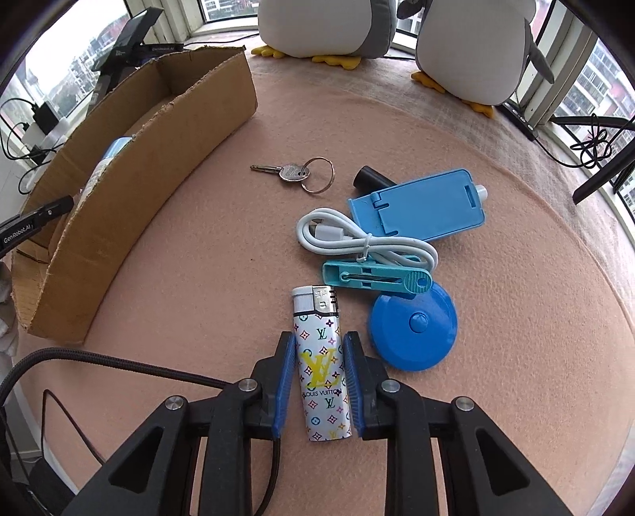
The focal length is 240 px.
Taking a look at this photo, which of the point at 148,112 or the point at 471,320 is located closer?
the point at 471,320

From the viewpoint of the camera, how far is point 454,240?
124 millimetres

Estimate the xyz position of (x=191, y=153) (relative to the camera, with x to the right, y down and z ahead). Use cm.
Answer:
(-8.2, -7.6, 13.4)

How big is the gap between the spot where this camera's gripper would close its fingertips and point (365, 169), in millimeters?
98

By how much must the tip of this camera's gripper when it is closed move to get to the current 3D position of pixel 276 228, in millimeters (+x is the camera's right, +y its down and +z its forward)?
(-23, -58, 1)

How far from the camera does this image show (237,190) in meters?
0.14

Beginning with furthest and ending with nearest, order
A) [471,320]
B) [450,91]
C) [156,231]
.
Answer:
[450,91] > [156,231] > [471,320]

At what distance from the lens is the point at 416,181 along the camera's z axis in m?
0.12

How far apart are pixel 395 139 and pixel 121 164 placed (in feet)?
0.58

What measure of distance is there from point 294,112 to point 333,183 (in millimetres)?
86

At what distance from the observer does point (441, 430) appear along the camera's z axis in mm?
60

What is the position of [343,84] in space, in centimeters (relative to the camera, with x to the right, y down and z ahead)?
(2.6, -17.7, 18.6)

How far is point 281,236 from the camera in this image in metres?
0.13

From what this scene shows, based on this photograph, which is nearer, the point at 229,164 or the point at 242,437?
the point at 242,437

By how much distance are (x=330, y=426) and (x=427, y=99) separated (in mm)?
272

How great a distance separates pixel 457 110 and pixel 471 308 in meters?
0.20

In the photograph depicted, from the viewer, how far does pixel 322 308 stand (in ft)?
0.37

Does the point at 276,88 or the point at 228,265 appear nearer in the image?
the point at 228,265

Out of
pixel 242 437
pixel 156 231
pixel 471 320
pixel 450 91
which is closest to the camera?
pixel 242 437

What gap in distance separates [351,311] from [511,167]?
183mm

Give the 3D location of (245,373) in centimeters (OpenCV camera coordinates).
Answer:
(-3.5, 5.2, 10.9)

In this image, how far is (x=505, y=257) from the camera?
116 mm

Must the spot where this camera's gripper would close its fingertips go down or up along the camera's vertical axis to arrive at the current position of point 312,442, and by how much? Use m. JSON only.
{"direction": "down", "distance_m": 0.051}

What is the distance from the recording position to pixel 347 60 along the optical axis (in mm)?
195

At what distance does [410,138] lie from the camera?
0.497ft

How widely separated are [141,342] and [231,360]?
0.194ft

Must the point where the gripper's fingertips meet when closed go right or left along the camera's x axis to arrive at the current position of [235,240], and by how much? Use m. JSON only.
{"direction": "left", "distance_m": 0.046}
